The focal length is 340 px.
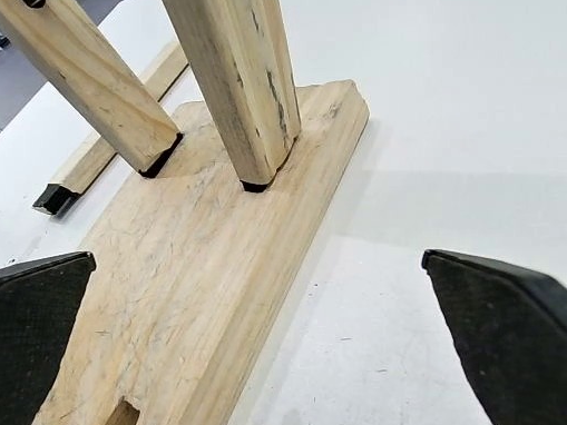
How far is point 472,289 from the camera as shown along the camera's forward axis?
7.7cm

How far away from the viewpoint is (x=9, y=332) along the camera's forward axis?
0.202ft

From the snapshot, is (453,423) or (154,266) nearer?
(453,423)

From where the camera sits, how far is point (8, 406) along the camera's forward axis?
0.193 ft

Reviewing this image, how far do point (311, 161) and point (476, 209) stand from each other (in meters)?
0.07

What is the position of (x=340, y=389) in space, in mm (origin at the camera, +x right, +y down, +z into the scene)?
(20, 64, 118)

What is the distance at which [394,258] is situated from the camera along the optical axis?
13.9cm

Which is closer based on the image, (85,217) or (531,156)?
(531,156)

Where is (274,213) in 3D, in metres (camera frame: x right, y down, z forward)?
(-0.004, 0.000, 0.147)

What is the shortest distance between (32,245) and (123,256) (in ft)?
0.64

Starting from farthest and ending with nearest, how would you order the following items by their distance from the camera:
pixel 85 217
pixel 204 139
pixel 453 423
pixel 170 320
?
pixel 85 217 > pixel 204 139 > pixel 170 320 > pixel 453 423

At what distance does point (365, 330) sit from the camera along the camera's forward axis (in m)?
0.13

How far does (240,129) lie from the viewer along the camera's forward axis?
0.14 m

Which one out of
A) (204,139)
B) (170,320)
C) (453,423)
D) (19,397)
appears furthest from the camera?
(204,139)

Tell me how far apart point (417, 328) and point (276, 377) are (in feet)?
0.18

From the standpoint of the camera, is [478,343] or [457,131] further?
[457,131]

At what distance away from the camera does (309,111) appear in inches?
7.01

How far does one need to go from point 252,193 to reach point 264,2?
2.93 inches

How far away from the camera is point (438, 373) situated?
0.11 metres

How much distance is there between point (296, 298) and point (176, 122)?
0.535 feet

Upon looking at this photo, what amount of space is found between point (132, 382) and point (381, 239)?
11.6cm

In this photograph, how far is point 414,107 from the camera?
18.2 centimetres

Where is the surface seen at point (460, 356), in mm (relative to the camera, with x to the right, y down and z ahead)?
(42, 34, 81)
